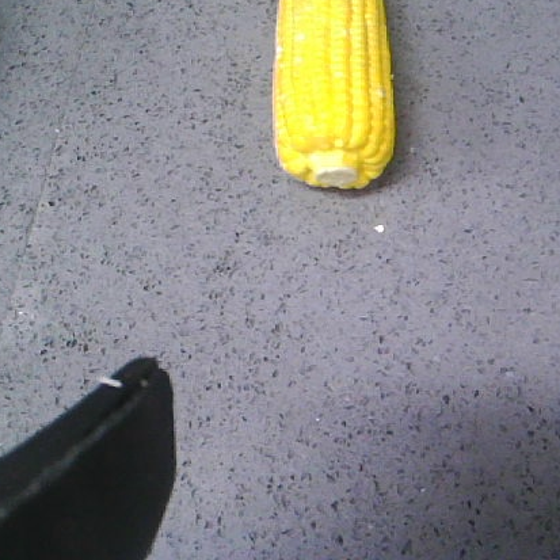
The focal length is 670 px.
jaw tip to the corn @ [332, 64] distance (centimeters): 18.3
